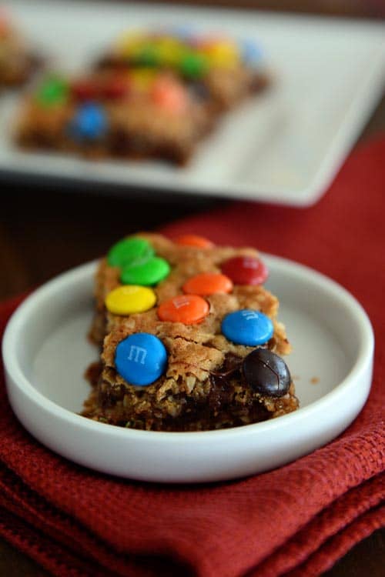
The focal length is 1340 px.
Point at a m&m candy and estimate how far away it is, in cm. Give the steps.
Pixel: (141, 358)
Edges: (128, 382), (154, 335)
Size in the image = sqrt((154 - 128)^2 + (382 - 335)^2) = 54 px
Actual size ≈ 1.4 cm
Distance = focal length * actual size / size in the image = 1340 * 1.4 / 54 = 34.7 cm
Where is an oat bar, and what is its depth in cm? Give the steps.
Pixel: (185, 338)
Edges: (98, 269), (282, 414)
Size in the image = sqrt((282 - 98)^2 + (414 - 269)^2) = 234 px
Actual size ≈ 6.1 cm
Distance = focal length * actual size / size in the image = 1340 * 6.1 / 234 = 34.9 cm
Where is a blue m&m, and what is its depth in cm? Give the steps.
Pixel: (247, 328)
Edges: (222, 325), (273, 330)
Size in the image = sqrt((273 - 222)^2 + (330 - 325)^2) = 51 px
Actual size ≈ 1.3 cm
Distance = focal length * actual size / size in the image = 1340 * 1.3 / 51 = 34.2 cm
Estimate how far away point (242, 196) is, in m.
0.472
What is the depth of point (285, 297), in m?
0.396
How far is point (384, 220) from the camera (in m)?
0.460
